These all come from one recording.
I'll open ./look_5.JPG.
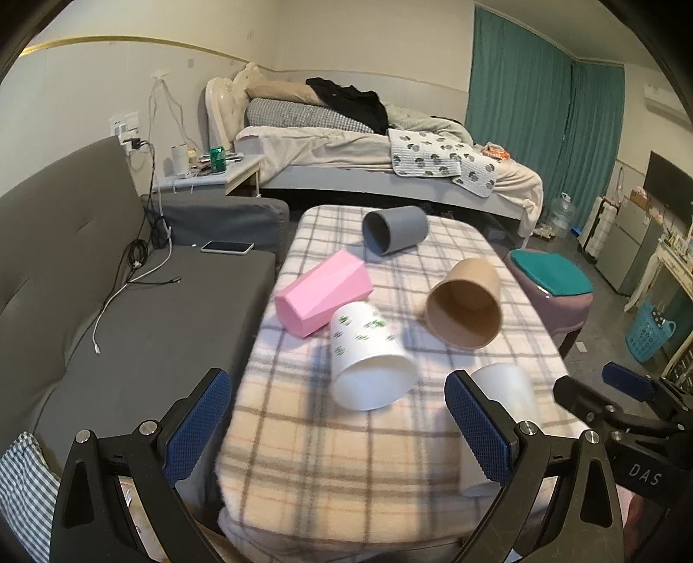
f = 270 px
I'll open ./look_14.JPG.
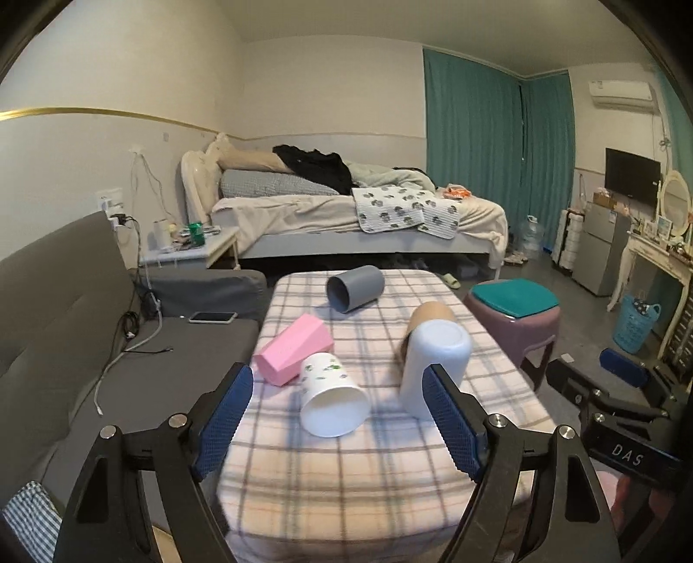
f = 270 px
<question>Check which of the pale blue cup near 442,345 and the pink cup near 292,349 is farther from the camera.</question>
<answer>pink cup</answer>
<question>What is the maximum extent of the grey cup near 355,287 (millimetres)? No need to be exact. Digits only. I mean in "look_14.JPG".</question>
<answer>116</answer>
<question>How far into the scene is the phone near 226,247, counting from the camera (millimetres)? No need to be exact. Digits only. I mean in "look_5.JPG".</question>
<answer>786</answer>
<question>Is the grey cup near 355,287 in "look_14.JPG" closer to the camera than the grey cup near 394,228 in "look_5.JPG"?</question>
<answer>no</answer>
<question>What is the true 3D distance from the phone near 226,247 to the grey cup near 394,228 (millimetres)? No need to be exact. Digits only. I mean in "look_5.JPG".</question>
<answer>596</answer>
